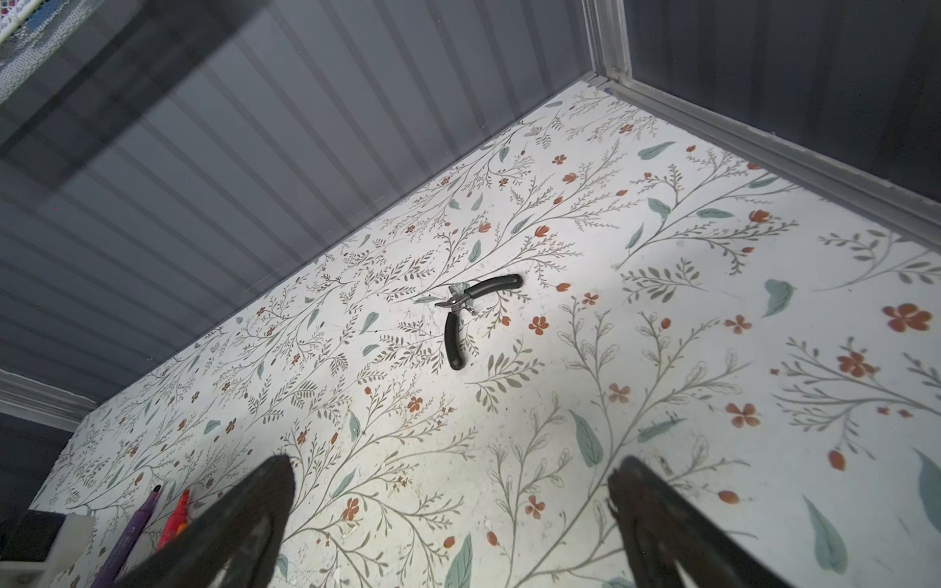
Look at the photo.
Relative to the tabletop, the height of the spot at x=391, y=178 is two centimetres.
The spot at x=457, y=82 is eight centimetres above the tabletop.
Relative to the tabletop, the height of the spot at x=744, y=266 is zero centimetres.
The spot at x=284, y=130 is sixteen centimetres above the tabletop.
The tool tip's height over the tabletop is fourteen centimetres.
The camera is twenty-four centimetres above the tabletop.
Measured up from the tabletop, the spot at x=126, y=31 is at thirty-three centimetres.
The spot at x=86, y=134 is twenty-nine centimetres above the tabletop.
